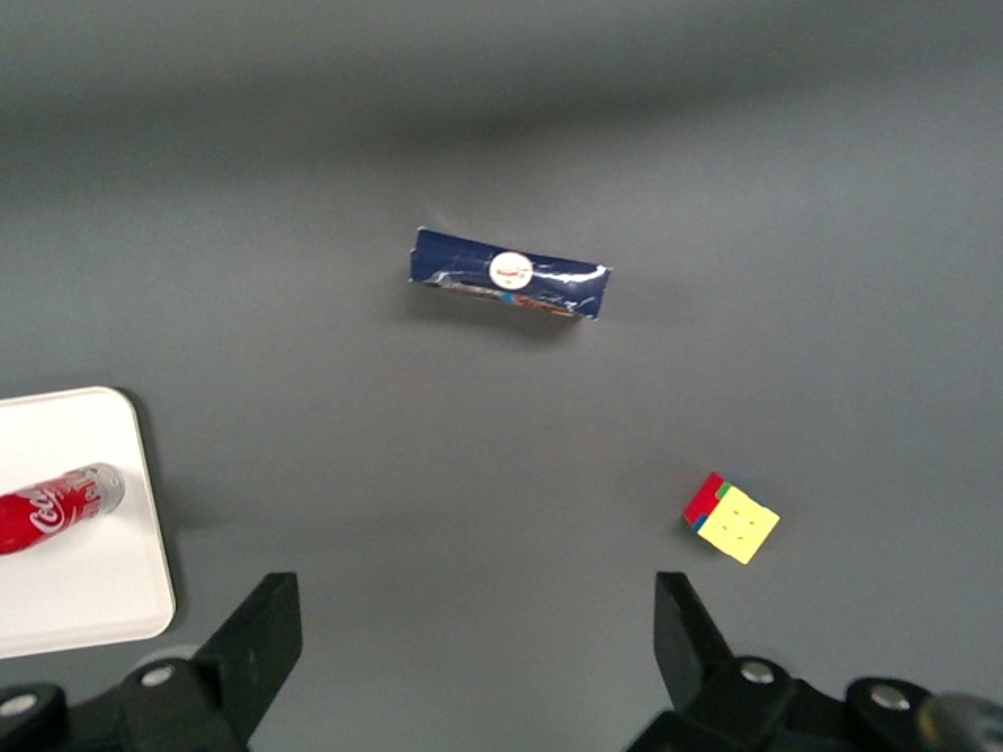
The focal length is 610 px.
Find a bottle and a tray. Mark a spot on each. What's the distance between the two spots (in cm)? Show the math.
Bottle: at (36, 513), depth ≈ 51.9 cm
Tray: at (91, 586), depth ≈ 63.2 cm
Gap across the image ≈ 10.9 cm
Depth gap = 63.2 − 51.9 = 11.3 cm
Total distance = √(gap across the image² + depth gap²) = √(10.9² + 11.3²) = 15.7 cm
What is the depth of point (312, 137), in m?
0.588
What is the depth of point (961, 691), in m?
0.639
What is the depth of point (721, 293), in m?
0.601
